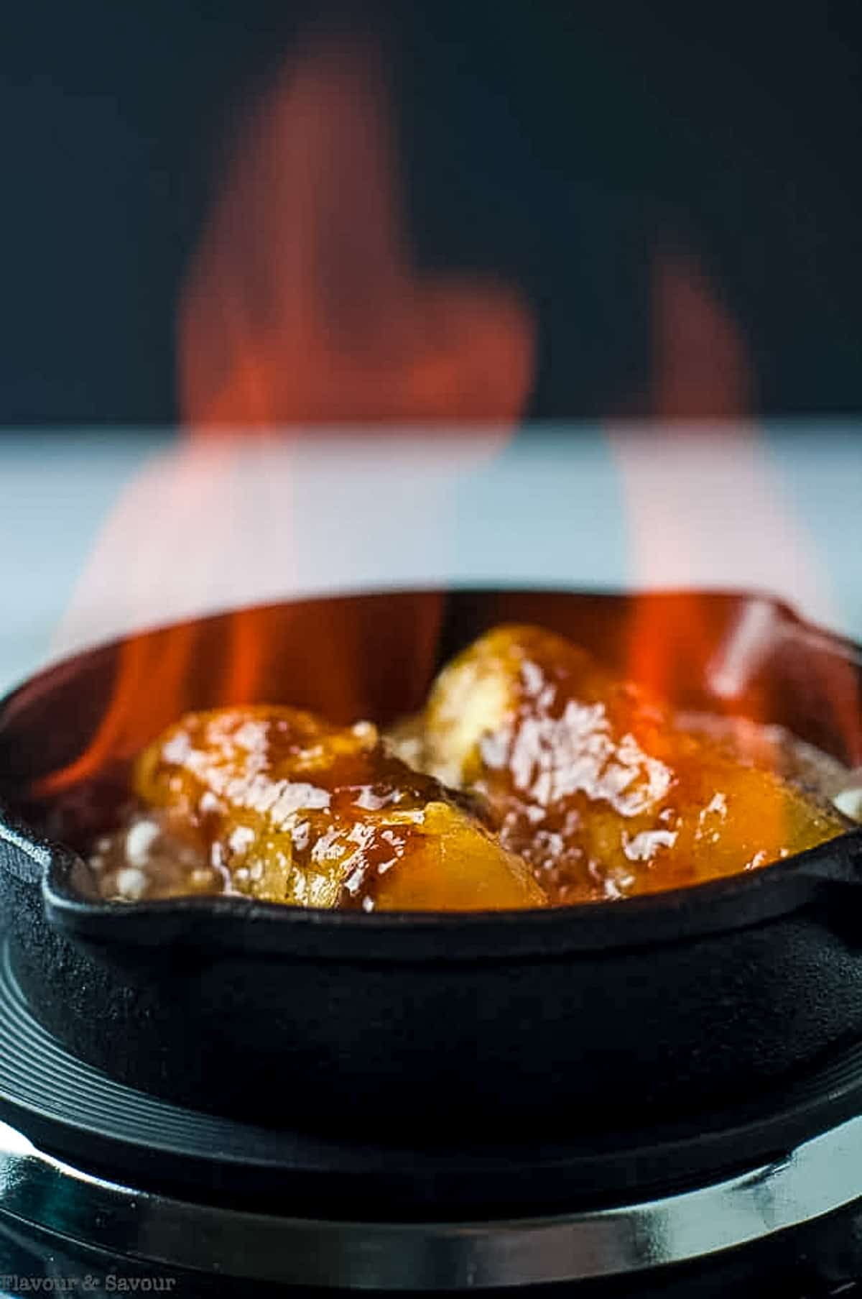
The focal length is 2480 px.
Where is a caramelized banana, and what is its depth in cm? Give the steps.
Position in the image: (304, 820)
Edges: (136, 788), (526, 867)
Size in the image = sqrt((526 - 136)^2 + (867 - 788)^2) = 398 px
Physical size ≈ 7.2 cm
Depth = focal length * physical size / size in the image = 2480 * 7.2 / 398 = 44.9 cm
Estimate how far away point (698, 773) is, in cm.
44.6
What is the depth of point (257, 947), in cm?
38.1
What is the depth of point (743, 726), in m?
0.54
